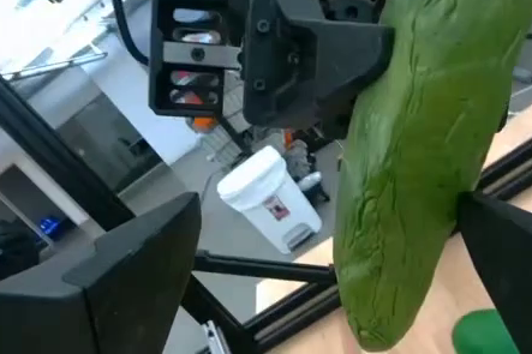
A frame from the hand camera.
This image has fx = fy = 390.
* **the cucumber at <460, 6> separation from fingertips:** 0.06 m
